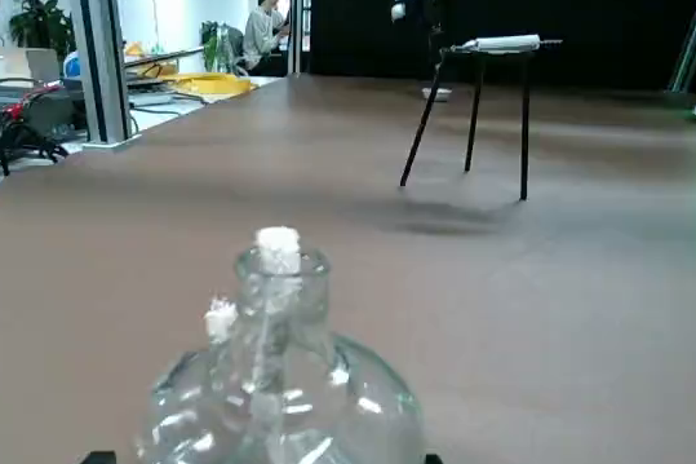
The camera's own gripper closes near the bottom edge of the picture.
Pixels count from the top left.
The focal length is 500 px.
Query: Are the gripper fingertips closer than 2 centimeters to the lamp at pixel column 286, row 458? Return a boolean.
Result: false
